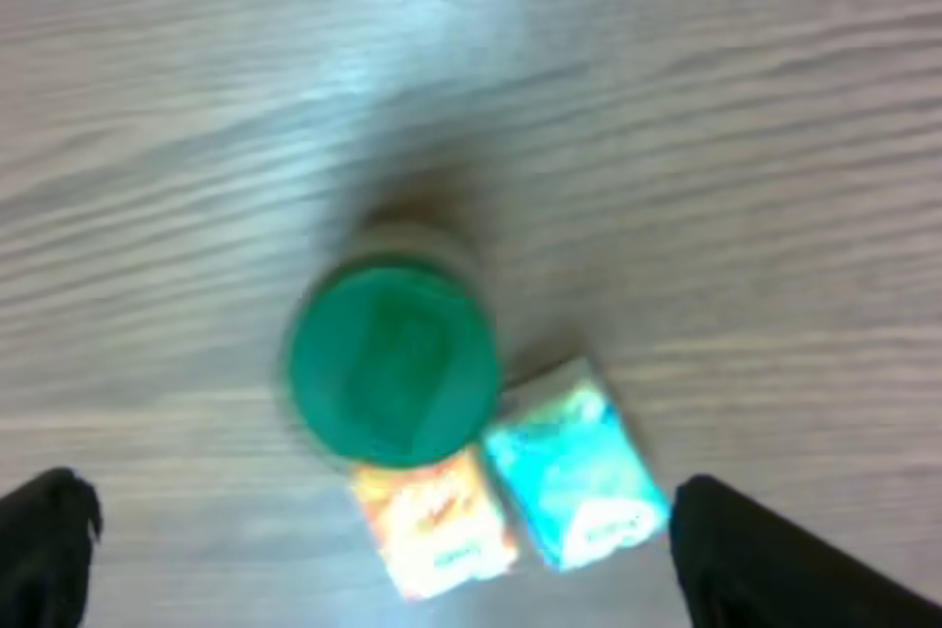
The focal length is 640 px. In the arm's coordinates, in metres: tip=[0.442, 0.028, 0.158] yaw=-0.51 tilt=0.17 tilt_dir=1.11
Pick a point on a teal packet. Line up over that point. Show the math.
Teal packet: at (562, 452)
Spot straight below the gripper: (400, 318)
Offset right in the image ~ 0.063 m
Offset up in the image ~ -0.071 m
Image right, in the arm's axes = (cos(yaw), sin(yaw)) = (cos(-0.51), sin(-0.51)) = (0.873, -0.488)
Image up, in the arm's axes = (-sin(yaw), cos(yaw)) = (0.488, 0.873)
Move = offset right * image right + offset up * image up = 0.063 * (0.873, -0.488) + (-0.071) * (0.488, 0.873) = (0.020, -0.093) m
Goal = tip + move = (0.442, 0.028) + (0.020, -0.093) = (0.462, -0.065) m
Distance to move = sqrt(0.020**2 + (-0.093)**2) = 0.095 m
Lined up before the move (within 0.02 m)? 0.095 >= 0.02, so no
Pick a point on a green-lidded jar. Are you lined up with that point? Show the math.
Green-lidded jar: at (391, 371)
Spot straight below the gripper: (400, 318)
Offset right in the image ~ -0.002 m
Offset up in the image ~ -0.016 m
Image right, in the arm's axes = (cos(yaw), sin(yaw)) = (cos(-0.51), sin(-0.51)) = (0.873, -0.488)
Image up, in the arm's axes = (-sin(yaw), cos(yaw)) = (0.488, 0.873)
Move = offset right * image right + offset up * image up = -0.002 * (0.873, -0.488) + (-0.016) * (0.488, 0.873) = (-0.010, -0.013) m
Goal = tip + move = (0.442, 0.028) + (-0.010, -0.013) = (0.432, 0.015) m
Distance to move = sqrt((-0.010)**2 + (-0.013)**2) = 0.016 m
Lined up (within 0.02 m)? 0.016 < 0.02, so yes
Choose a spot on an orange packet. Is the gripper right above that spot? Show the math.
Orange packet: at (430, 507)
Spot straight below the gripper: (400, 318)
Offset right in the image ~ 0.013 m
Offset up in the image ~ -0.098 m
Image right, in the arm's axes = (cos(yaw), sin(yaw)) = (cos(-0.51), sin(-0.51)) = (0.873, -0.488)
Image up, in the arm's axes = (-sin(yaw), cos(yaw)) = (0.488, 0.873)
Move = offset right * image right + offset up * image up = 0.013 * (0.873, -0.488) + (-0.098) * (0.488, 0.873) = (-0.036, -0.092) m
Goal = tip + move = (0.442, 0.028) + (-0.036, -0.092) = (0.406, -0.064) m
Distance to move = sqrt((-0.036)**2 + (-0.092)**2) = 0.099 m
Lined up (within 0.02 m)? 0.099 >= 0.02, so no
